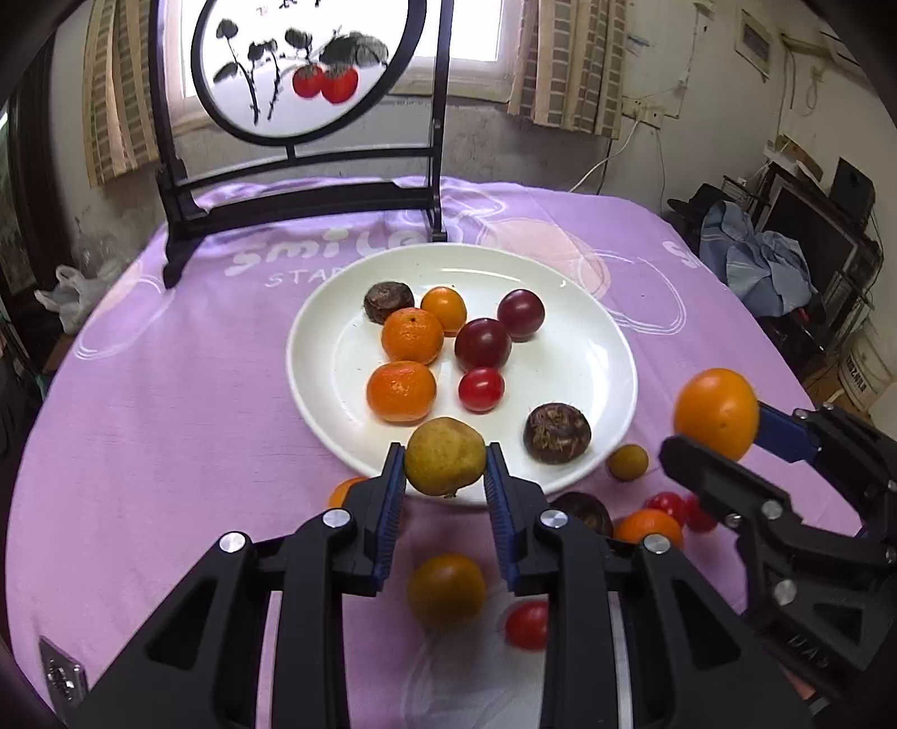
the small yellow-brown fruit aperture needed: 0.03m
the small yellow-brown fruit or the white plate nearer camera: the small yellow-brown fruit
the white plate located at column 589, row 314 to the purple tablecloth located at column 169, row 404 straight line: 0.36m
